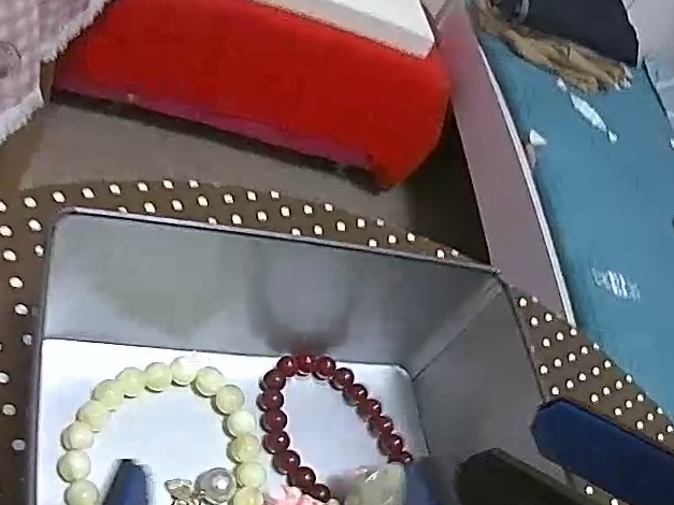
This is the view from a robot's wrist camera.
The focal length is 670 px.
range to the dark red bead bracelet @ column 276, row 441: 222 mm
